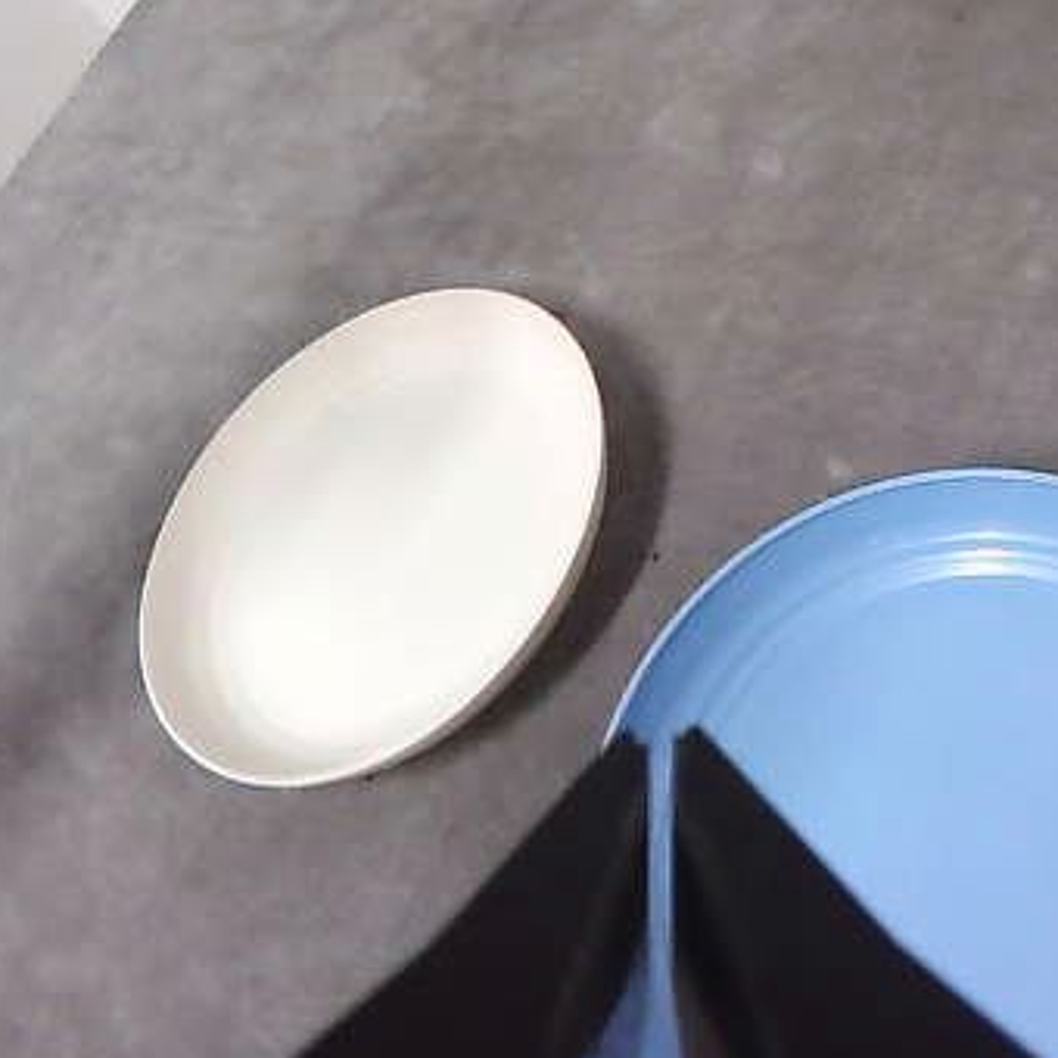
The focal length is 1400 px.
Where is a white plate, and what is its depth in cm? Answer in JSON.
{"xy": [381, 536], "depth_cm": 52.7}
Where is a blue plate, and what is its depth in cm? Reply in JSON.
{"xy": [1019, 788], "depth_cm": 36.9}
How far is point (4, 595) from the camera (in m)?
0.622
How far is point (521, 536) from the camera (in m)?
0.487
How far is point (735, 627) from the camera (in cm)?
41.6
